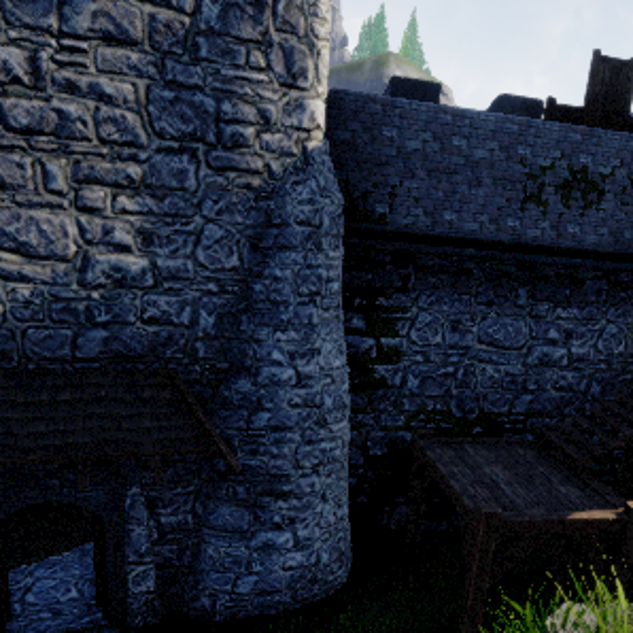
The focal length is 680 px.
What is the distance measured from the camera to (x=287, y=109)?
12651 mm

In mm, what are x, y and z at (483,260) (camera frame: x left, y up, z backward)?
(-3964, 1234, -15913)

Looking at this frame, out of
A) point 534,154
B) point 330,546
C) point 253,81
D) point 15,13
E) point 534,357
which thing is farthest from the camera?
point 534,357

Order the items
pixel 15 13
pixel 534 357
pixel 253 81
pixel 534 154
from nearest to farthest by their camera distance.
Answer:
pixel 15 13 → pixel 253 81 → pixel 534 154 → pixel 534 357

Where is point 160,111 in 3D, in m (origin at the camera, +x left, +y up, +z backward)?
(2.39, 3.15, -12.05)

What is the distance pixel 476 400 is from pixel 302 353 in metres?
5.69

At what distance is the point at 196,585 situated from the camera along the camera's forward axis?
1348cm

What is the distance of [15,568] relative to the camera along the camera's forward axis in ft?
50.1

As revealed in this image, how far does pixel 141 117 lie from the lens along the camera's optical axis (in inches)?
472

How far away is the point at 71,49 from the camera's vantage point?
11541 millimetres

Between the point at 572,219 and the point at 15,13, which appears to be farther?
the point at 572,219

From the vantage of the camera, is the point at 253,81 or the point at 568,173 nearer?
the point at 253,81

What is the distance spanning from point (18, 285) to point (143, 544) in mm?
5178

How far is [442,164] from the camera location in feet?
48.8

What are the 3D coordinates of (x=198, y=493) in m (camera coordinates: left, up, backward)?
(2.27, -3.57, -13.45)

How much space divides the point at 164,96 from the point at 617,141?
967 cm

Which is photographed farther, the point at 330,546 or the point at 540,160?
the point at 540,160

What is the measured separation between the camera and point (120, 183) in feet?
39.5

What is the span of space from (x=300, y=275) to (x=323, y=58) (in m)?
3.69

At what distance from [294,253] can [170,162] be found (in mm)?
2494

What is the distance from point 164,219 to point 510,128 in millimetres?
7557

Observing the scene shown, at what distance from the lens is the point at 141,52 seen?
11.8 m

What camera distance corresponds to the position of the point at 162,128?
1210 cm
